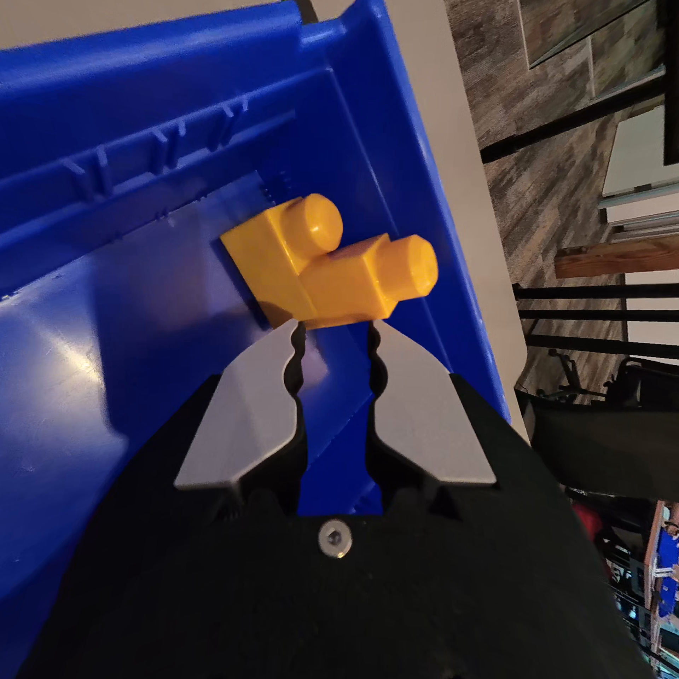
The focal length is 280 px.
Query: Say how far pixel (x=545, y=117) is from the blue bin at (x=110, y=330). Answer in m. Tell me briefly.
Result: 2.920 meters
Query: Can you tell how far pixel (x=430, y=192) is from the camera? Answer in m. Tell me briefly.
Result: About 0.116 meters.
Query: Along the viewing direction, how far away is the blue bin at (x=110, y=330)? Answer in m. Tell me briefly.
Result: It's 0.136 meters away.
